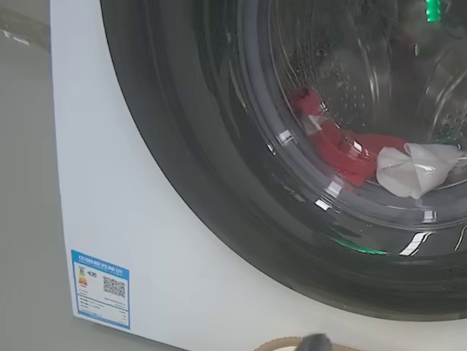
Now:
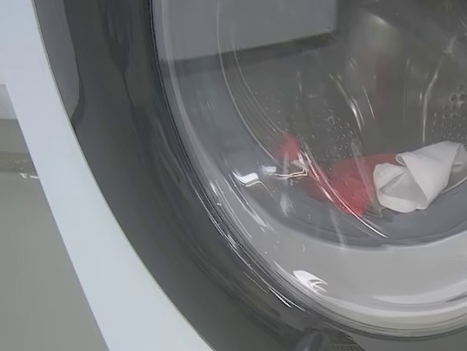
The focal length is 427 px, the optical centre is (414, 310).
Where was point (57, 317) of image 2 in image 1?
[8, 193]
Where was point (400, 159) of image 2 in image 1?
[407, 149]
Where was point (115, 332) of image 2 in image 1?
[84, 228]
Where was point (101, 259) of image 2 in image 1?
[89, 149]
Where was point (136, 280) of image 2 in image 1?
[118, 181]
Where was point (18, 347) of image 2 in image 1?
out of view
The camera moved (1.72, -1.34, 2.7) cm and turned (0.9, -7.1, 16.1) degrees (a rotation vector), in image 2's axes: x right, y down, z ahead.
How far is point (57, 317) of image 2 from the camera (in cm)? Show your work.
In image 1: (8, 193)
Lens distortion: too large to triangulate
Depth: about 75.7 cm
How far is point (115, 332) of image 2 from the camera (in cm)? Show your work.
In image 1: (84, 228)
Lens distortion: too large to triangulate
Depth: about 49.8 cm
